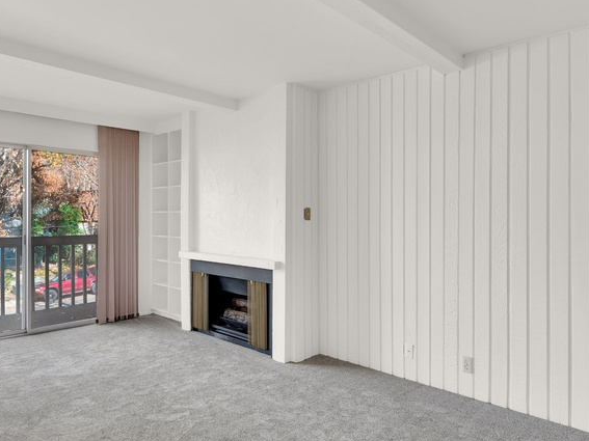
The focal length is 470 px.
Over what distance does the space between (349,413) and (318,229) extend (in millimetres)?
1671

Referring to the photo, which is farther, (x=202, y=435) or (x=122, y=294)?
(x=122, y=294)

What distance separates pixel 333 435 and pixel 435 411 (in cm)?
78

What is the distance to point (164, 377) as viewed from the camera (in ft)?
11.4

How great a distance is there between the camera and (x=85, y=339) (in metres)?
4.39

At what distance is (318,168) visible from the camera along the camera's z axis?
424 cm

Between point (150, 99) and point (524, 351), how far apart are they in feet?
11.8

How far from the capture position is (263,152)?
4274 millimetres

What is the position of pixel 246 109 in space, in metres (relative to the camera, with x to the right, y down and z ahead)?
(-0.47, -1.06, 4.41)

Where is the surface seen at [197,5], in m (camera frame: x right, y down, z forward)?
(-0.52, -1.15, 2.44)

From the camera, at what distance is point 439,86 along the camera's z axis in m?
3.49

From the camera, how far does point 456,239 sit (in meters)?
3.42

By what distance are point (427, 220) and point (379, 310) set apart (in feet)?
2.72

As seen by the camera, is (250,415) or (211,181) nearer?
(250,415)

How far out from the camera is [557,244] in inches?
120

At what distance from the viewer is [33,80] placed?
140 inches

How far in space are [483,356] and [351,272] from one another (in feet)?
3.79

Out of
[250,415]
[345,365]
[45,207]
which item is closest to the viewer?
[250,415]

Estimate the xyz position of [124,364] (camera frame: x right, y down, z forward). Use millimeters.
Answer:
(-1423, 1197, 3731)

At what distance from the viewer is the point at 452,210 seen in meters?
3.43

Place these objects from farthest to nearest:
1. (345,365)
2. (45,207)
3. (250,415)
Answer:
(45,207)
(345,365)
(250,415)

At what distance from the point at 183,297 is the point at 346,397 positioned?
232 cm

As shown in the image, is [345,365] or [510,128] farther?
[345,365]
